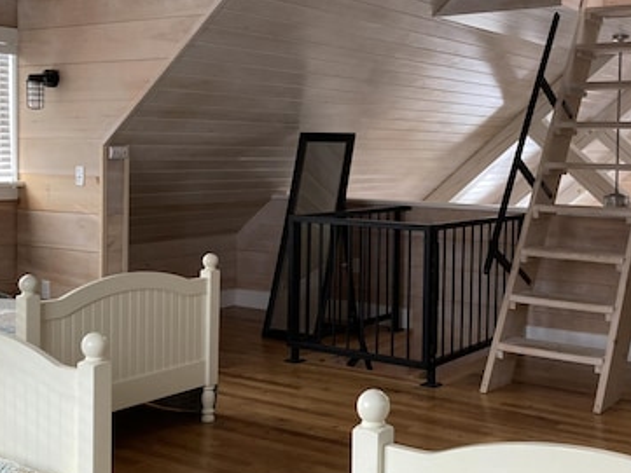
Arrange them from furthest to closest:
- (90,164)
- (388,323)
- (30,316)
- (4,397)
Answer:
(388,323)
(90,164)
(30,316)
(4,397)

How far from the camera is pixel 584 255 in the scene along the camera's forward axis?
476cm

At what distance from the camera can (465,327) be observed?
21.2 feet

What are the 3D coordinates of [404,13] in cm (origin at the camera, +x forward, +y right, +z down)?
(581, 55, -139)

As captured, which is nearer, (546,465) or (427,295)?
(546,465)

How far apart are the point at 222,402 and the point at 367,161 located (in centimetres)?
324

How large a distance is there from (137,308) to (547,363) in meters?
2.64

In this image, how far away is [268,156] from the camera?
6.79 metres

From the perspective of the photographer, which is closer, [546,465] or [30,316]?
[546,465]

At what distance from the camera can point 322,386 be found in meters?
5.15

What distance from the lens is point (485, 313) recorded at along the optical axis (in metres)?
6.39

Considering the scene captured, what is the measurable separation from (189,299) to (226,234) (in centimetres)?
314

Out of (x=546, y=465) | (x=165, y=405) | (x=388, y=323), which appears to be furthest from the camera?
(x=388, y=323)

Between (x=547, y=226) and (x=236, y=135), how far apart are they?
215 cm

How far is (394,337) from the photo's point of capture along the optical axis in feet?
20.6

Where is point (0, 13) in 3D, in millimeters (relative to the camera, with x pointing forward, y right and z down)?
(5698, -1849, -1323)

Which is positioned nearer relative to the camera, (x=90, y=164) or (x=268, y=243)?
(x=90, y=164)

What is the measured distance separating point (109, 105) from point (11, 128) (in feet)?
2.84

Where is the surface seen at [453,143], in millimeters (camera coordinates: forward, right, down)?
(8441, 1244, -835)

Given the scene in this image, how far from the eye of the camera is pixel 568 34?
6.71m

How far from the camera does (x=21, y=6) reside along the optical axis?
575 cm

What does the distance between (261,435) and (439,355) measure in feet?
5.98

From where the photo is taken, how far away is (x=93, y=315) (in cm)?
387
